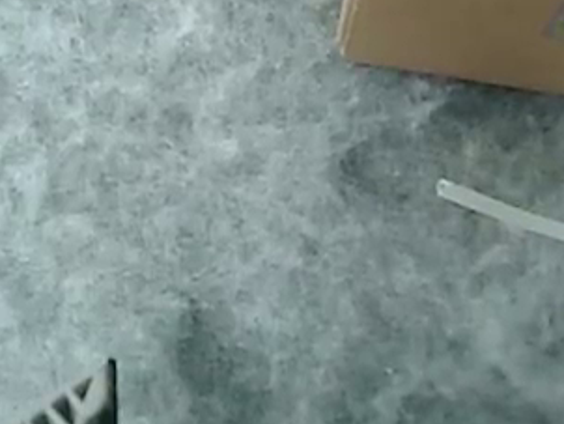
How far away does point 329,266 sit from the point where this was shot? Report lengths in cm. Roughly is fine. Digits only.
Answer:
15
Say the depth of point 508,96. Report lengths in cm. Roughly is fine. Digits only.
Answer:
16
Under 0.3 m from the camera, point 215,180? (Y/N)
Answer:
Y
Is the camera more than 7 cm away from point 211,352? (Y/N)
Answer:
Y
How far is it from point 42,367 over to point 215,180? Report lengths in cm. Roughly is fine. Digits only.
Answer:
5
